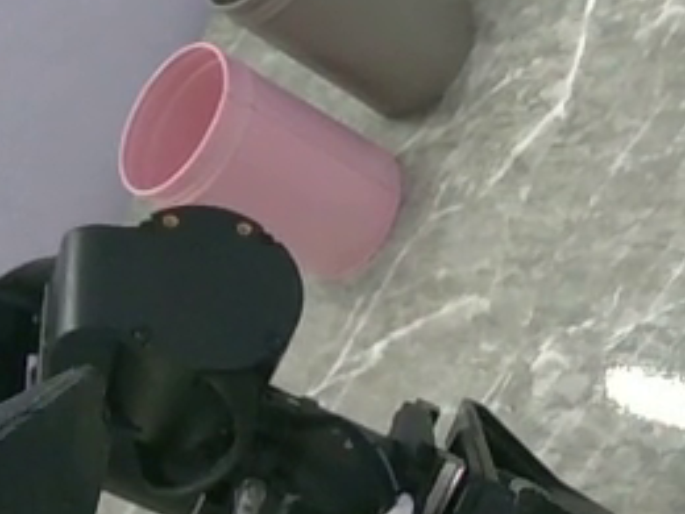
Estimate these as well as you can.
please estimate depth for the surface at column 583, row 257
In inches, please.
about 22.9 in
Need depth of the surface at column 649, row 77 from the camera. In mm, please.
about 595 mm
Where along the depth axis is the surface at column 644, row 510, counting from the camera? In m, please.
about 0.500 m
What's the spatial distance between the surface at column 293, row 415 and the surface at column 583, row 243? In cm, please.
about 28.5 cm
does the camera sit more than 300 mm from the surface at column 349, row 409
yes
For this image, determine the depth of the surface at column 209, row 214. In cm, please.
about 31.1 cm
